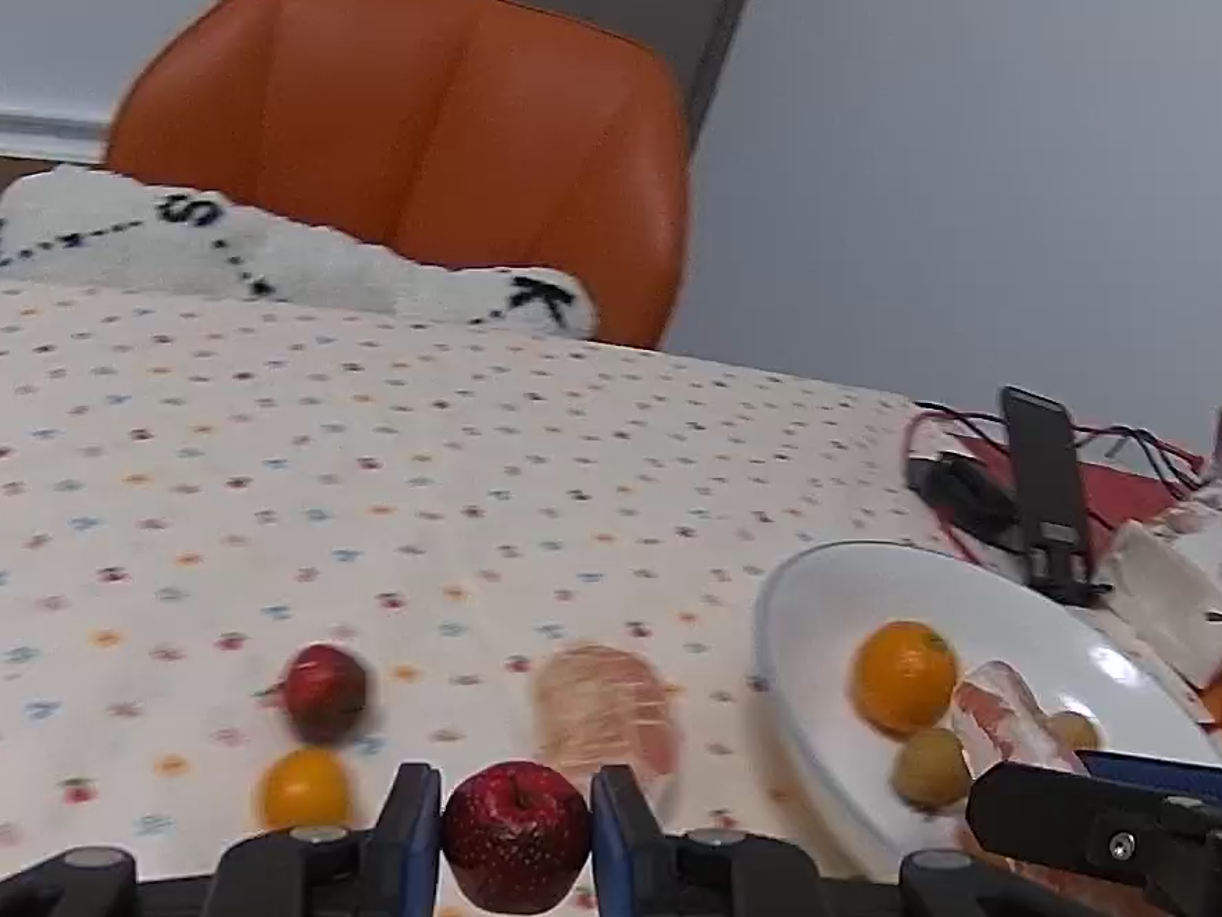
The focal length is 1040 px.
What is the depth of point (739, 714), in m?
0.34
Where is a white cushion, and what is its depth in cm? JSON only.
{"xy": [283, 250], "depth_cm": 74.3}
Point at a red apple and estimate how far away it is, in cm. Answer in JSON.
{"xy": [517, 825], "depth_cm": 13.4}
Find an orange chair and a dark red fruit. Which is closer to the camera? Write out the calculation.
Orange chair: at (422, 129), depth ≈ 82.7 cm
Dark red fruit: at (325, 691), depth ≈ 26.6 cm
Compare the depths: 26.6 < 82.7
Closer to the camera: dark red fruit
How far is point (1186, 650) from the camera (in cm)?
46.0
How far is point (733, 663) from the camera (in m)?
0.36
